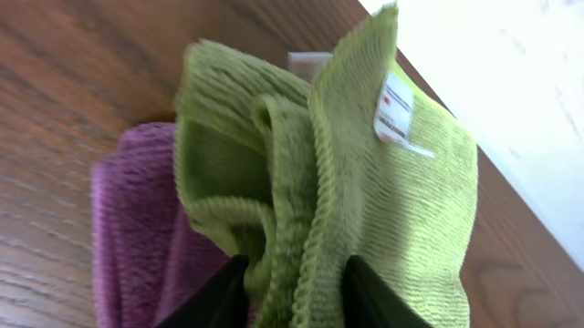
From the end effector fingertips to the purple cloth near (157,260) it is 60 mm.
From the end effector fingertips to the green cloth near (305,194) it is 29 mm.
